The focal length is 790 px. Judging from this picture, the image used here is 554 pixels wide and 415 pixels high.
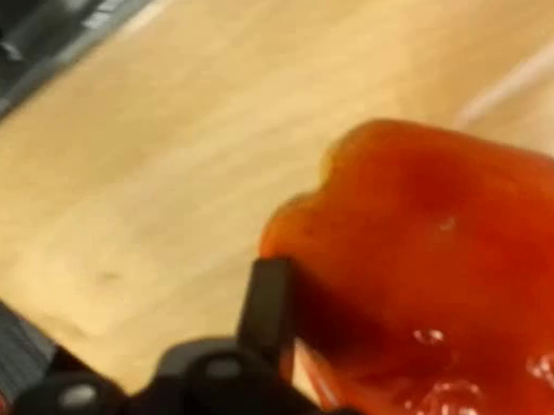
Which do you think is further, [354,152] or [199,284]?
[199,284]

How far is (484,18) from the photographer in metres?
0.19

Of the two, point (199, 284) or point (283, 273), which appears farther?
point (199, 284)

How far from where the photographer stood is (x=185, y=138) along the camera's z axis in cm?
22.6

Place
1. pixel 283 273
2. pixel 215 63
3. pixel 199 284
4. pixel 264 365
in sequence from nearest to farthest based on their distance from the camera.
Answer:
pixel 264 365
pixel 283 273
pixel 215 63
pixel 199 284

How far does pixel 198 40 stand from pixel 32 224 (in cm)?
8.3

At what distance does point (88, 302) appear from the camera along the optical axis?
0.27 m

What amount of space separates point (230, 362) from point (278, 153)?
11.3 cm

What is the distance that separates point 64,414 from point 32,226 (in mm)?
154

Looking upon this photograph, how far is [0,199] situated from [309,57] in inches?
4.10

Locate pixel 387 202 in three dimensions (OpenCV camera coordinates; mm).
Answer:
(21, -1, 151)

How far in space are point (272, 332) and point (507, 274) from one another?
0.04 meters

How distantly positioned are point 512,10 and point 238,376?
12.3 centimetres

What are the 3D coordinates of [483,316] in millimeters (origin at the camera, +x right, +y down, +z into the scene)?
(35, 19, 131)

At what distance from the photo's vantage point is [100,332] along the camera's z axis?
273 mm

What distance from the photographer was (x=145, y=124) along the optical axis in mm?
225

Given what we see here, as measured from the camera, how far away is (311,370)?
0.490ft

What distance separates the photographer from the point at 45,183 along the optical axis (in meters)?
0.24

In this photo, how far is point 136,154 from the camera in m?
0.23

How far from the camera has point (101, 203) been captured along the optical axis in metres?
0.24

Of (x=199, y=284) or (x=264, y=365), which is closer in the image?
(x=264, y=365)

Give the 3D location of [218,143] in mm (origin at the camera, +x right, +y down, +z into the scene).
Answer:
(-16, -18, 225)

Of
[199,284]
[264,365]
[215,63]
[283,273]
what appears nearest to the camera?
[264,365]
